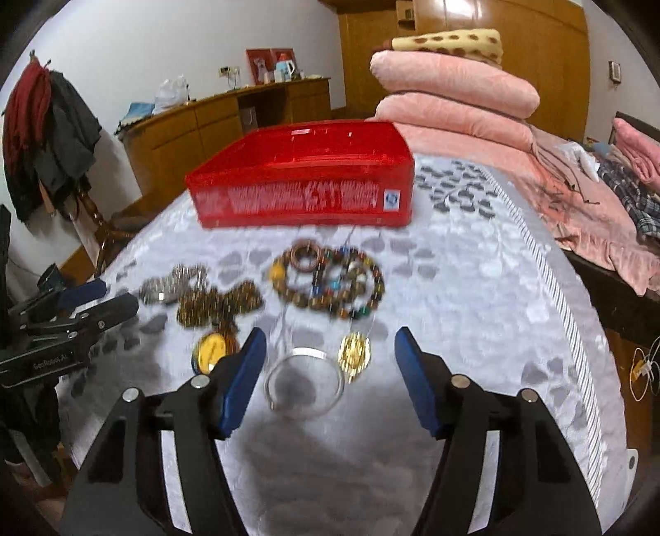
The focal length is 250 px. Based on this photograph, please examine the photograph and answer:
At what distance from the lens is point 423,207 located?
272 millimetres

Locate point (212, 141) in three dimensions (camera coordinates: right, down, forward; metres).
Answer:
(-0.812, -0.879, 1.432)

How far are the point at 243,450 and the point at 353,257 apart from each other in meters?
0.16

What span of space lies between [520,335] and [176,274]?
29.1 centimetres

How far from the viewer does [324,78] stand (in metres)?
2.17

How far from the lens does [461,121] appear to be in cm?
69.9

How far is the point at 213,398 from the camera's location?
0.225 ft

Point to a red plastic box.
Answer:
(301, 164)

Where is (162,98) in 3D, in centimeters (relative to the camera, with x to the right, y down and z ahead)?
(-107.7, -109.5, 106.0)

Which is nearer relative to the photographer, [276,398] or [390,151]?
[276,398]

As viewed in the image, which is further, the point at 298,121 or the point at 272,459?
the point at 298,121

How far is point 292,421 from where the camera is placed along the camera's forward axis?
0.398ft

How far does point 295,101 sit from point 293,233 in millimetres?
2324

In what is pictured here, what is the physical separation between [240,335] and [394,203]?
17.6 centimetres

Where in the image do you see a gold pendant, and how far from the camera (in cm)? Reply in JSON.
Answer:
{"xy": [353, 355], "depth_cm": 14.8}

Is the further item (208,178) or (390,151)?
(390,151)

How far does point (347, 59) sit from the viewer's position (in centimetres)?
286.5

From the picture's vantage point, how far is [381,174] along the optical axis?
0.689 ft

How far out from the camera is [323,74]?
8.956 ft

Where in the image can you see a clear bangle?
(306,384)
